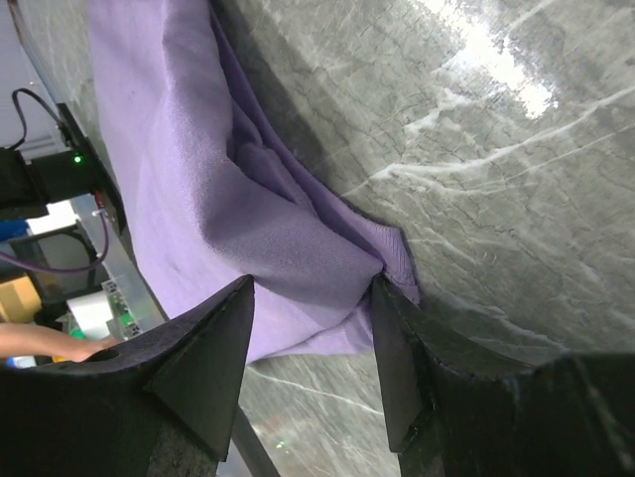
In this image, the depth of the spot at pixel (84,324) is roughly 2171 mm.
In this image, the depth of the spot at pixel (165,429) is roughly 70 mm.
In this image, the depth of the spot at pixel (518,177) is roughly 95 mm.
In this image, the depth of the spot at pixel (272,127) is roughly 169 mm.
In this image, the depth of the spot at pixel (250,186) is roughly 142 mm.
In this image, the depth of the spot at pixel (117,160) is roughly 294 mm.
